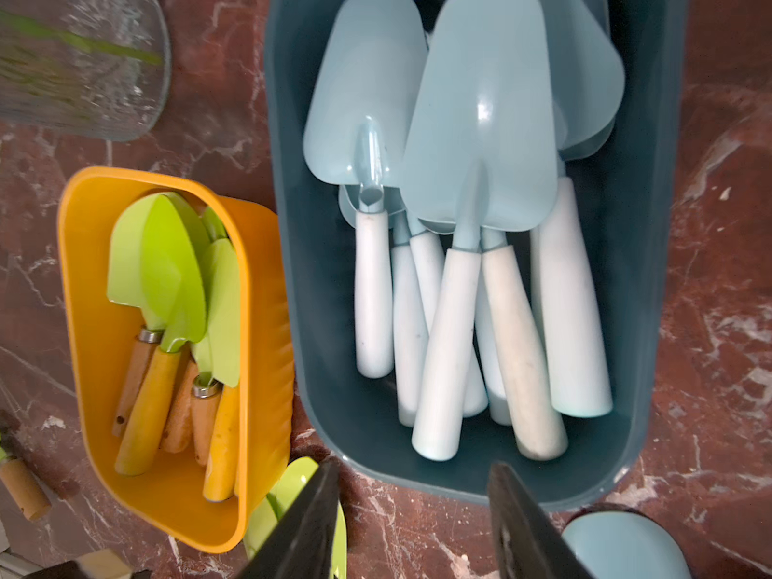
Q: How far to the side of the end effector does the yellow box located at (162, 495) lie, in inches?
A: Left by 8.1 in.
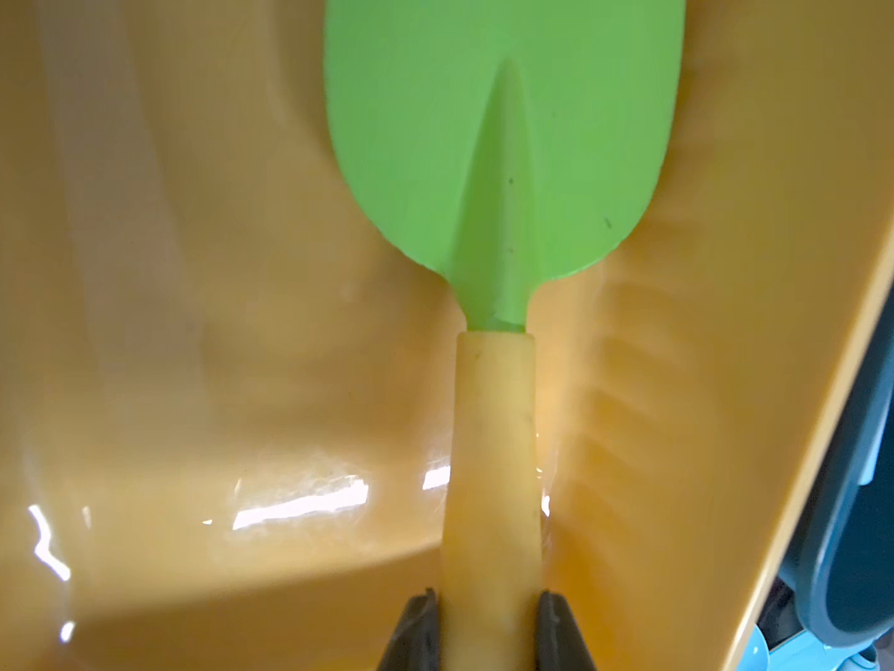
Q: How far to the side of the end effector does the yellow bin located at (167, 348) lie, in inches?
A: Left by 2.7 in.
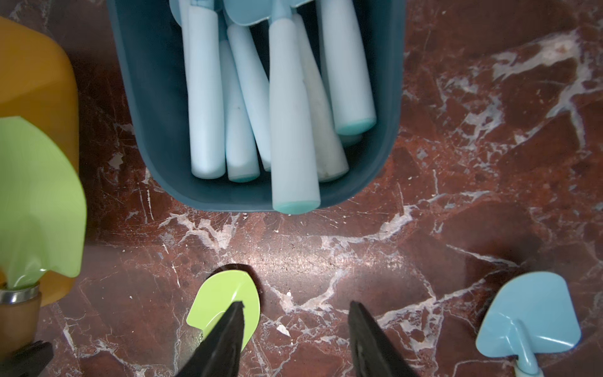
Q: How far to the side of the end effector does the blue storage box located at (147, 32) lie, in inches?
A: Left by 4.2 in.
